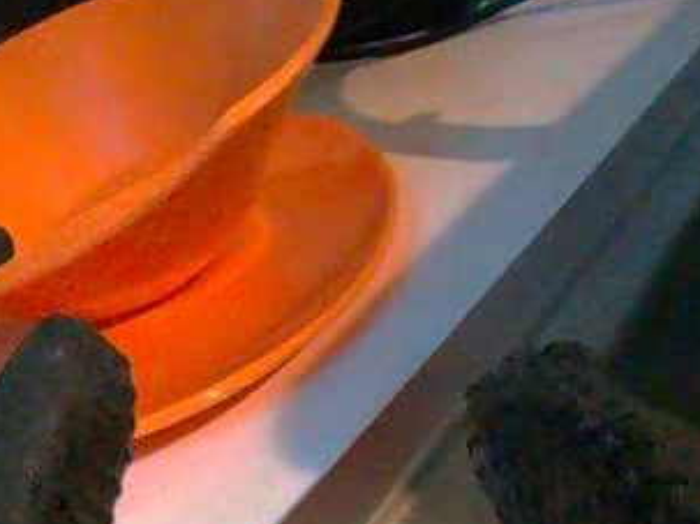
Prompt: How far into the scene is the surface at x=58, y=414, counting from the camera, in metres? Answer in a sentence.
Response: Measured from the camera, the surface at x=58, y=414 is 0.077 m away.

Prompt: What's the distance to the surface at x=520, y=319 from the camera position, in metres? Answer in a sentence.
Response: The surface at x=520, y=319 has a depth from the camera of 0.235 m.

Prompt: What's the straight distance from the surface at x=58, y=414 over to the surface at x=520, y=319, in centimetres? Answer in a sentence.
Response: Going straight from the surface at x=58, y=414 to the surface at x=520, y=319 covers 17.1 cm.

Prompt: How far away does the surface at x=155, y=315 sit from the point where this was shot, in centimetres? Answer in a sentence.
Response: The camera is separated from the surface at x=155, y=315 by 27.6 cm.

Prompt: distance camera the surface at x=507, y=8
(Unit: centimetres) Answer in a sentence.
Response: The distance between the lens and the surface at x=507, y=8 is 49.1 cm.

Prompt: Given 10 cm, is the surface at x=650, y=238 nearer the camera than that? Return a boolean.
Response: false

